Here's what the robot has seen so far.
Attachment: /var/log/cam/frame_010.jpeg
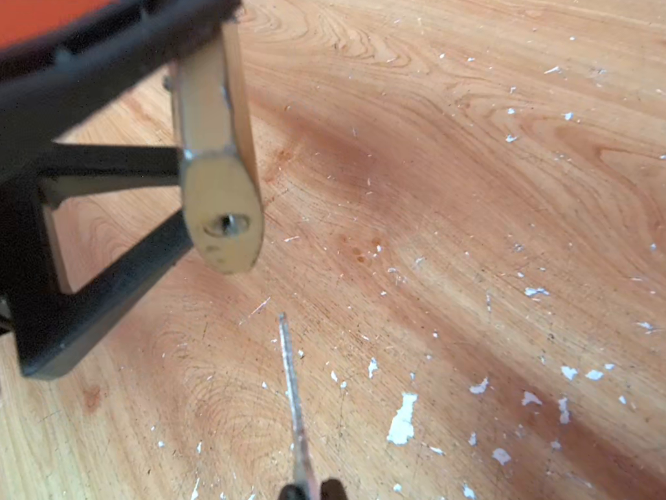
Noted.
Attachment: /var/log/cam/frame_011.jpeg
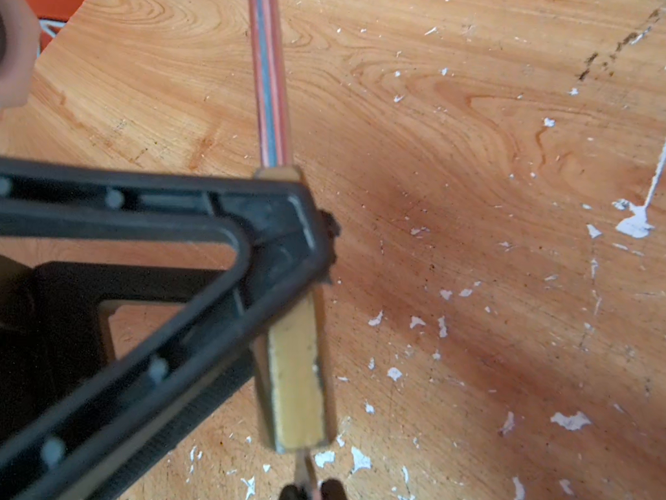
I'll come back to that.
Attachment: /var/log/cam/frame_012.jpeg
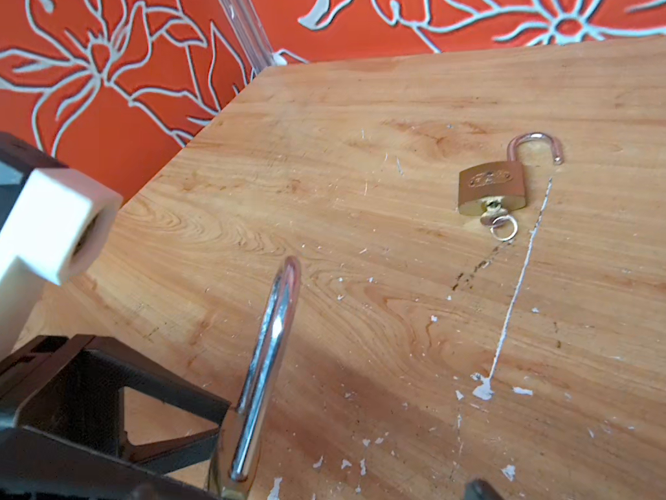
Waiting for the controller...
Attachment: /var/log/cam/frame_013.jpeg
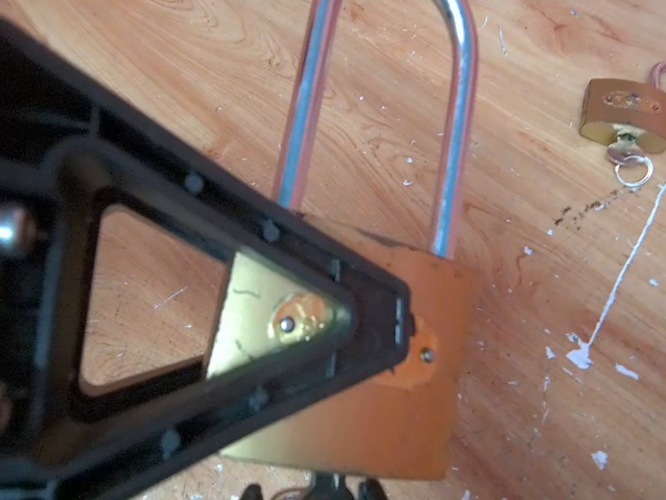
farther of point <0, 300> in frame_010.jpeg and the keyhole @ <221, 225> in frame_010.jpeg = point <0, 300> in frame_010.jpeg
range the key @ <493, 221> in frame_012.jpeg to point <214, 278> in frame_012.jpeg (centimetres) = 26.3
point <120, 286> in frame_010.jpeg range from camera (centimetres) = 11.6
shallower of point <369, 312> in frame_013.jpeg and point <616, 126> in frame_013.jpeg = point <369, 312> in frame_013.jpeg
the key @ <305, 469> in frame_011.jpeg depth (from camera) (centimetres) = 8.9
